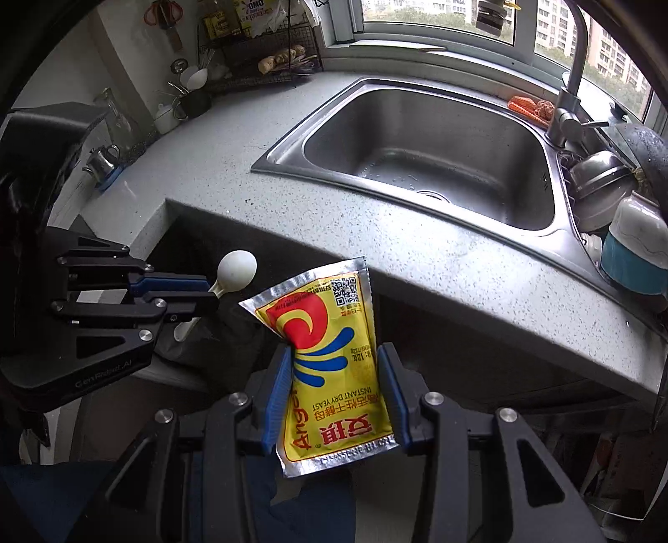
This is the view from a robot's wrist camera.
Quick one: depth of pixel (394, 119)? 50.0 centimeters
how much farther is pixel (338, 182) compared to pixel (332, 350) 18.1 centimeters
Is pixel (323, 306) nearer to the camera than pixel (529, 226), or the other way round? pixel (323, 306)
Give an estimate of the distance between pixel (529, 226) and pixel (366, 471). 89.8 centimeters
How far into the scene is pixel (366, 471), counting from the camera? 73.7 centimeters
